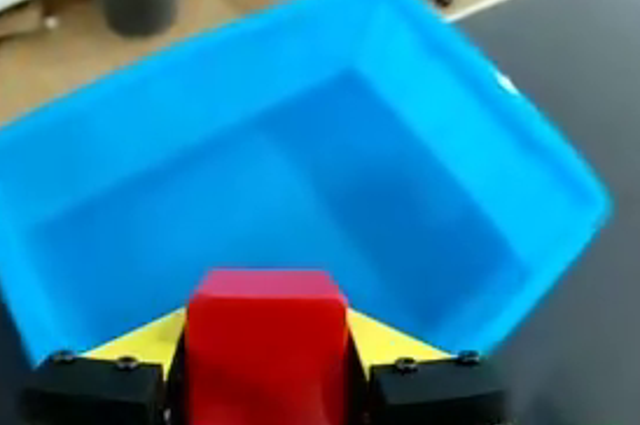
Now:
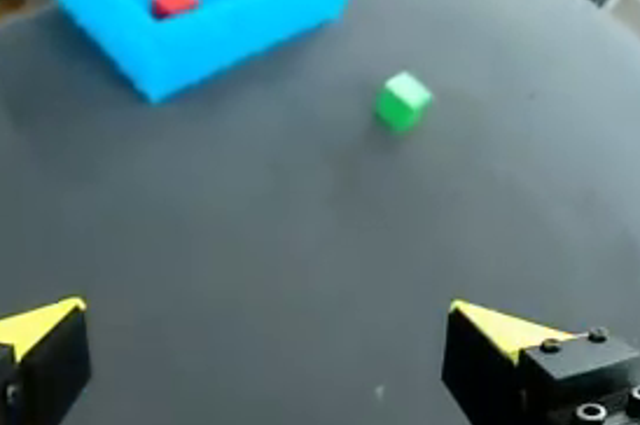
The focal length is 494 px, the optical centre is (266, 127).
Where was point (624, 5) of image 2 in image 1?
out of view
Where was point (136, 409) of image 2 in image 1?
out of view
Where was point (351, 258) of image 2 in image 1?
out of view
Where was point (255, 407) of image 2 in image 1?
out of view
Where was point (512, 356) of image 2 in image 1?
on the gripper
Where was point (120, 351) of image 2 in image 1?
out of view
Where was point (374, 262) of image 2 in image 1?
out of view
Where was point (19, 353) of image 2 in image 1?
on the gripper
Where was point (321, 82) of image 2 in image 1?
out of view
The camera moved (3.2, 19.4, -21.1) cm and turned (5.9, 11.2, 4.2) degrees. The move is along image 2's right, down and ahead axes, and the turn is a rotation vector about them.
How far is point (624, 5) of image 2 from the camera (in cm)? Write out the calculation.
Match in image 1: out of view, so can't triangulate
Depth ≈ 212.2 cm
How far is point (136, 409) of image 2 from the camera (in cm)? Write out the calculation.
Match in image 1: out of view, so can't triangulate
Depth ≈ 21.1 cm
